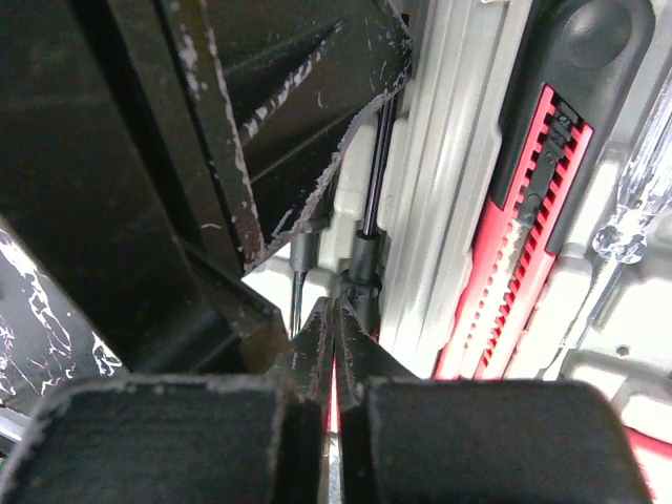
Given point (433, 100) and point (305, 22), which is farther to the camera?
point (433, 100)

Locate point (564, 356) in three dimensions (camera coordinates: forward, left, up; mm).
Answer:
(142, -78, -35)

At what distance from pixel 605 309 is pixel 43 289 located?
29.3cm

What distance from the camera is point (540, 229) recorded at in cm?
12.3

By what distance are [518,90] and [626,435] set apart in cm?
9.8

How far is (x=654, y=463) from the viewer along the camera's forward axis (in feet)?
0.099

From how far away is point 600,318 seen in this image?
12.9cm

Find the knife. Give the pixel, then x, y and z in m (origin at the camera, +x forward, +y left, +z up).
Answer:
(522,242), at (0.126, -0.056, 0.004)

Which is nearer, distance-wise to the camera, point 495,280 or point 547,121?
point 547,121

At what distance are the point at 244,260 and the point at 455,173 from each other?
0.075 m

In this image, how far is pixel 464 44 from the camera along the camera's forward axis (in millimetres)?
102

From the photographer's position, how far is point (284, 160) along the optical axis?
8.3cm

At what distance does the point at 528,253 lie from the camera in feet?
0.417

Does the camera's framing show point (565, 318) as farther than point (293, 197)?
Yes

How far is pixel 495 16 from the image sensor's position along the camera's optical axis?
9.8 centimetres

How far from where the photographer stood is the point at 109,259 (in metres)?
0.035

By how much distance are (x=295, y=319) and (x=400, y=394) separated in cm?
13.2

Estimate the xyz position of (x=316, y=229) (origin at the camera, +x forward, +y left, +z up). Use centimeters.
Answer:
(14.4, 0.8, 0.9)
